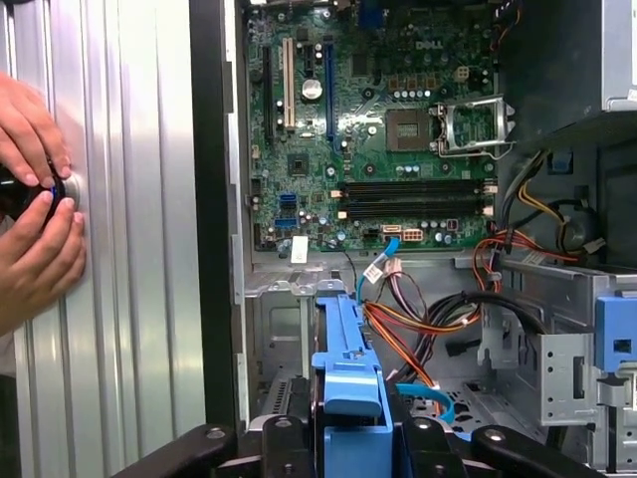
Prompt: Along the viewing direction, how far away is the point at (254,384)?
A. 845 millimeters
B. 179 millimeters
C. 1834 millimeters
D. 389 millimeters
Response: D. 389 millimeters

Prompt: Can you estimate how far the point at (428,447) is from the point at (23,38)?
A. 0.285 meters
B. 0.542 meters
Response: B. 0.542 meters

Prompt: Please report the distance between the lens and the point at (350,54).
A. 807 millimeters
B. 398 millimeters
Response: B. 398 millimeters

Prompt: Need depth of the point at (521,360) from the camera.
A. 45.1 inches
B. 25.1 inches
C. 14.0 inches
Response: C. 14.0 inches

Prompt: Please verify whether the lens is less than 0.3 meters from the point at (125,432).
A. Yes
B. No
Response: B. No

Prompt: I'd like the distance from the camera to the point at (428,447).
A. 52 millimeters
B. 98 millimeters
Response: B. 98 millimeters

